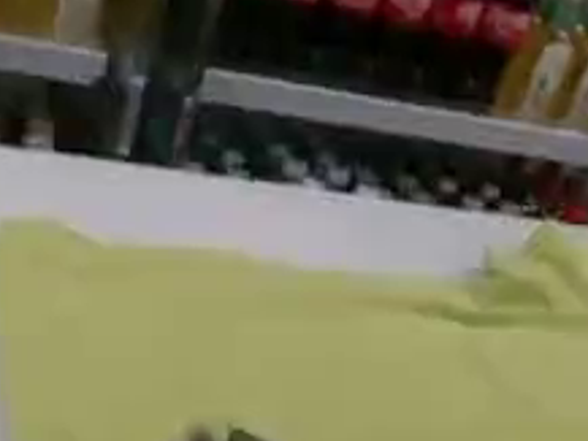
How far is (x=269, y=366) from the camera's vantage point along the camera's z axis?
373 mm

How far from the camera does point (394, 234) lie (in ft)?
1.807

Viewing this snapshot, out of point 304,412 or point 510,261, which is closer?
point 304,412

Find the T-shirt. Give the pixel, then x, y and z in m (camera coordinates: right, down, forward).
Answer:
[521,407], at (0.098, 0.082, 0.409)

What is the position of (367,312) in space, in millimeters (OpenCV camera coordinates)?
(34, 45, 442)

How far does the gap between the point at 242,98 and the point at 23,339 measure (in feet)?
2.448

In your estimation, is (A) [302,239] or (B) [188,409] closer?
(B) [188,409]

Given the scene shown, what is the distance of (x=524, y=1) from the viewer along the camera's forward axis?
1176mm

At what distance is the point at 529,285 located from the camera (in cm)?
52.4

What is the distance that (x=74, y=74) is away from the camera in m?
0.964

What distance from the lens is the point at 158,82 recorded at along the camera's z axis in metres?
0.917

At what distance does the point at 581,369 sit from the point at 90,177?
10.73 inches

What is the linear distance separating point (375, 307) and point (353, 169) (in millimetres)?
896

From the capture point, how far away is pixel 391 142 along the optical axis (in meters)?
1.423

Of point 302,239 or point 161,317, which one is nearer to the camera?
point 161,317

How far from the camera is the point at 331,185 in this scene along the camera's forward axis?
1228 millimetres

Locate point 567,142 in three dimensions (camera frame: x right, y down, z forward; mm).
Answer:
(359, -105, 1257)

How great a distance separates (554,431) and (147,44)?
62.7 centimetres
